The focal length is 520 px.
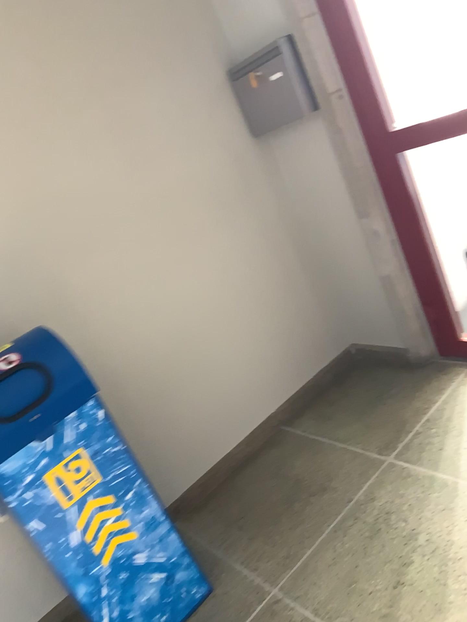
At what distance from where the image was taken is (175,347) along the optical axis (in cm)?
231

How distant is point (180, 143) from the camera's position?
7.56 feet

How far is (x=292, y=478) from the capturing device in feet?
7.20

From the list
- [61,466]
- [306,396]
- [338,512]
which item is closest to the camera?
[61,466]

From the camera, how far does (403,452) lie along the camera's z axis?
205 cm

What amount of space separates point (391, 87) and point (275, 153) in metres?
0.71

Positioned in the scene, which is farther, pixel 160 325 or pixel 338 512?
pixel 160 325

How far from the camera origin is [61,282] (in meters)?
2.01

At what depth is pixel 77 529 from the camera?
155 cm

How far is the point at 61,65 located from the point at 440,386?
2.07m

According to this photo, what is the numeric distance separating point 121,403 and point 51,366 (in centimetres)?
68

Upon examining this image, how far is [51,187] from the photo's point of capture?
1.98m

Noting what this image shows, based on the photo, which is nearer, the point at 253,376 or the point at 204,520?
the point at 204,520

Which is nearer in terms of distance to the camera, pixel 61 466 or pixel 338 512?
pixel 61 466

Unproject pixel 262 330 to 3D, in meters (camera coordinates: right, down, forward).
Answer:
(0.14, 0.11, 2.59)

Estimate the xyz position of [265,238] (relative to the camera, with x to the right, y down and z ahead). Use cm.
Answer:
(15, -35, 259)

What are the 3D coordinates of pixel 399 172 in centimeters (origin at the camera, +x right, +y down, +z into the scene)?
(69, -57, 217)

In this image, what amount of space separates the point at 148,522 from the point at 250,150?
1.73 m

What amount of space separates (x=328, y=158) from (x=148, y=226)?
85 centimetres

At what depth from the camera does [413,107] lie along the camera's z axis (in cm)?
362

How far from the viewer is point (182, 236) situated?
2314 millimetres

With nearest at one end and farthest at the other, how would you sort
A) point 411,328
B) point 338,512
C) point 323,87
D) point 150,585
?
point 150,585, point 338,512, point 323,87, point 411,328

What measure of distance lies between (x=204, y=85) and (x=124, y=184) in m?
0.64
